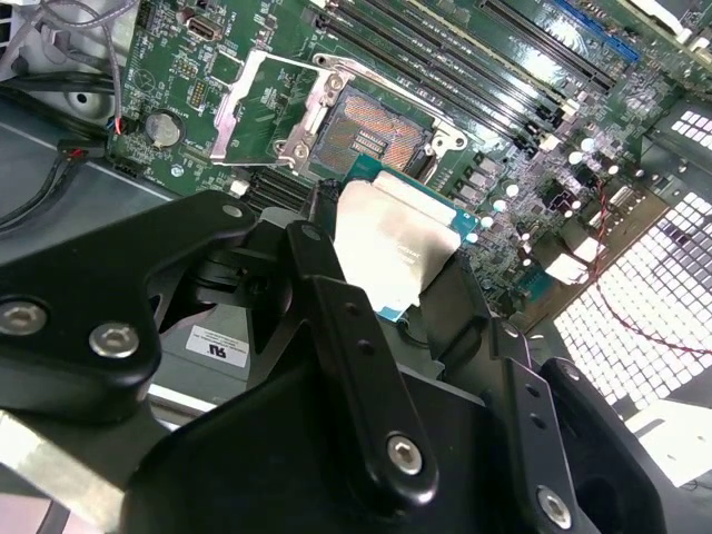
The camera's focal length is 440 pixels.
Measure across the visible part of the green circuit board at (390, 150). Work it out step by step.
Actual span ≈ 32.6 cm
Edge pixels: (110, 150), (634, 150)
Span in pixels = 634 − 110 = 524 px
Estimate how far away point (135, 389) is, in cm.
6.1
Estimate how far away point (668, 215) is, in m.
0.252
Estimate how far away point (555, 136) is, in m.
0.256
